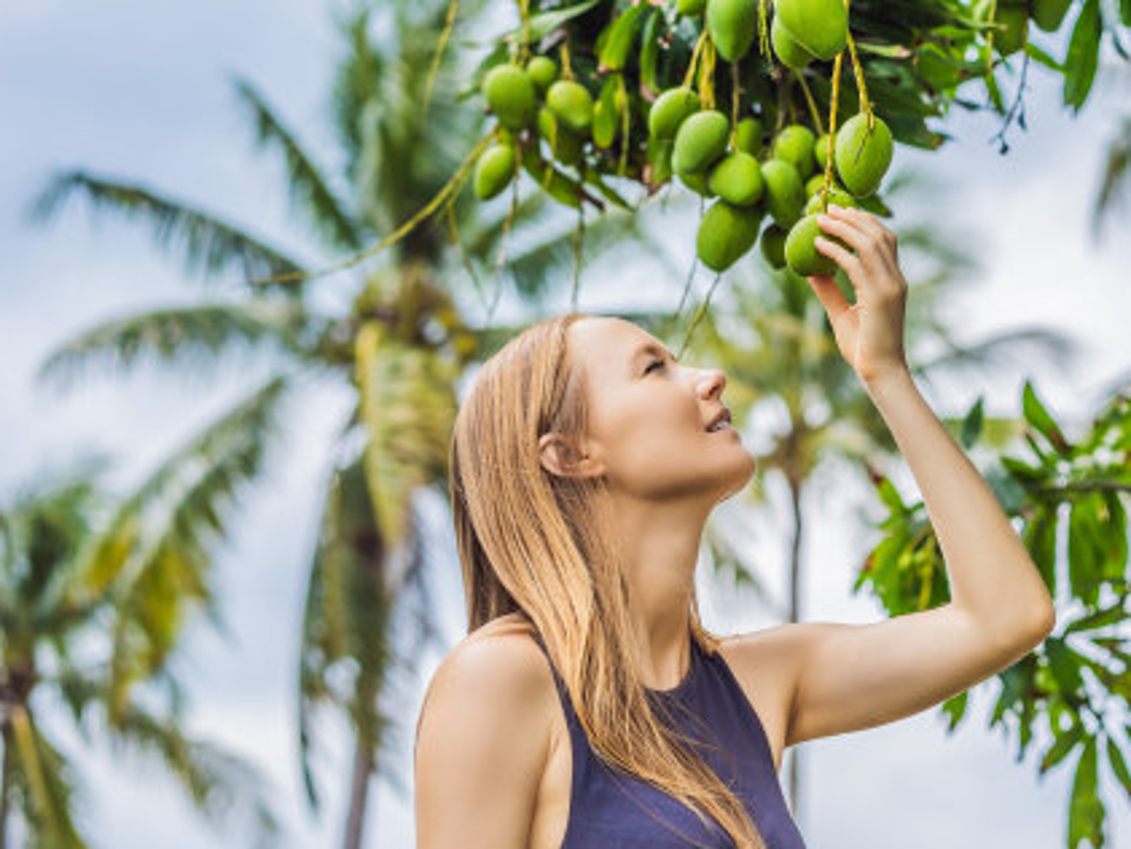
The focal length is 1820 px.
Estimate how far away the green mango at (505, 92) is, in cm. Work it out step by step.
Edge pixels: (511, 62), (512, 131)
Physical span ≈ 6.5 cm
Span in pixels = √((512 − 511)² + (131 − 62)²) = 69 px
Depth = focal length × physical span / span in pixels = 1820 × 6.5 / 69 = 171.4 cm
